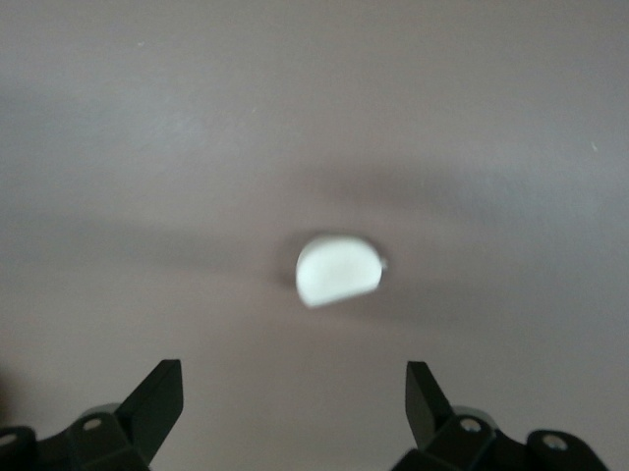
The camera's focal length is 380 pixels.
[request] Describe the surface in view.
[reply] It is a plain, smooth, greyish-brown surface with soft shadows and a slight sheen.
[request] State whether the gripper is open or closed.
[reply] Open
[request] Depth reading at the point at pixel 337,269 in centimetres?
[reply] It's about 26.9 centimeters away.
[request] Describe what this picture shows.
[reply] A blurry white object, rounded on one side with a flatter lower edge, sits on a plain greyish-brown surface between two black gripper fingers.
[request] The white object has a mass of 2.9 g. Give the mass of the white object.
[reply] 2.9 g
